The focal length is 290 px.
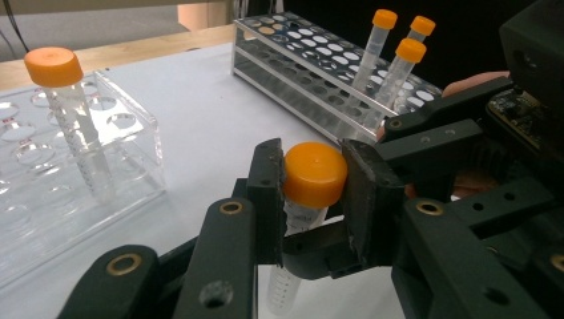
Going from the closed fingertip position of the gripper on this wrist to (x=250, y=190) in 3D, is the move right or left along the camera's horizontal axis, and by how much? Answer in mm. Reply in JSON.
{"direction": "left", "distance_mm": 18}

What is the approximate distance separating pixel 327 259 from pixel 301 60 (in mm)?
245

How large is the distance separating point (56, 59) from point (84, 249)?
0.13 meters

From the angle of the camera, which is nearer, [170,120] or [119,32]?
[170,120]

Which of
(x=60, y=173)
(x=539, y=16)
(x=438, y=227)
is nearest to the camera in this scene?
(x=438, y=227)

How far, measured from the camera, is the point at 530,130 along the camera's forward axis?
0.345ft

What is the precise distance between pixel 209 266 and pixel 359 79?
27.6 centimetres

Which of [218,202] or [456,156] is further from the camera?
[456,156]

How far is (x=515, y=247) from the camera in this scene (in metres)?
0.09

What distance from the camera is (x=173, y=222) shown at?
22.1 centimetres

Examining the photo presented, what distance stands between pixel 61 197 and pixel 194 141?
130 mm

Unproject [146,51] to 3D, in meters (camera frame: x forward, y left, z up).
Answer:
(0.439, 0.206, 0.166)

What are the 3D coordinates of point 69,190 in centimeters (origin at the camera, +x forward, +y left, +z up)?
(17.6, 13.0, -1.9)

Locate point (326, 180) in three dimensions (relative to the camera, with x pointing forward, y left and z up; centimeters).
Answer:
(9.7, -1.5, -0.7)

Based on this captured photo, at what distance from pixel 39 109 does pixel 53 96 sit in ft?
0.19

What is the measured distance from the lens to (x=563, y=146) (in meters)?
0.10

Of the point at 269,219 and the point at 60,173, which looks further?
the point at 60,173

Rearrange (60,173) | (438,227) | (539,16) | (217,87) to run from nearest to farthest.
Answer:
(438,227) → (539,16) → (60,173) → (217,87)

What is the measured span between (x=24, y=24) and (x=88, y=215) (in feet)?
7.29

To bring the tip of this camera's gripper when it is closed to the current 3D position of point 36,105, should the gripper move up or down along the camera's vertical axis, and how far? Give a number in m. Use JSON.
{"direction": "up", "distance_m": 0.037}

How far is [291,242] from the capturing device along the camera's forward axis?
0.11 m

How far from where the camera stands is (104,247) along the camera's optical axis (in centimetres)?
19.8

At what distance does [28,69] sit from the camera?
0.13 meters

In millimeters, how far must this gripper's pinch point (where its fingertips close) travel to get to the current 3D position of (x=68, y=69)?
124

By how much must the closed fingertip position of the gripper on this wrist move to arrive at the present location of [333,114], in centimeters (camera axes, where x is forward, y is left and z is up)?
(21.0, -4.7, 5.2)

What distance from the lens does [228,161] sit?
27.9cm

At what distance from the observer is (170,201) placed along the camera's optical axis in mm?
235
